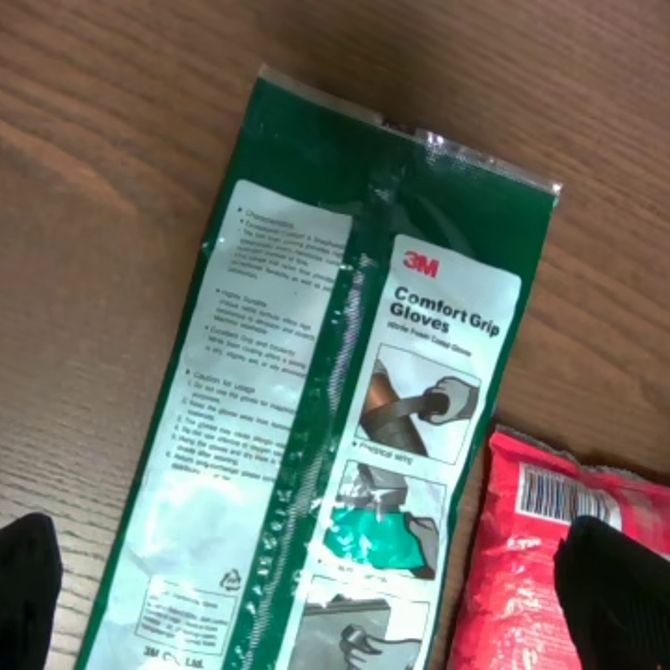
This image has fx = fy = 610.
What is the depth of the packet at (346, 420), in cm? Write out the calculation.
Physical size ≈ 13.1 cm
Edge pixels: (169, 367), (472, 458)
Size in the image = √((472 - 169)² + (458 - 367)²) = 316 px
Depth = focal length · physical size / size in the image = 610 · 13.1 / 316 = 25.3 cm
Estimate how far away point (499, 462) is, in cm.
25.4
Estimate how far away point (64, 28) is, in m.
0.244
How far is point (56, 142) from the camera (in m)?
0.241
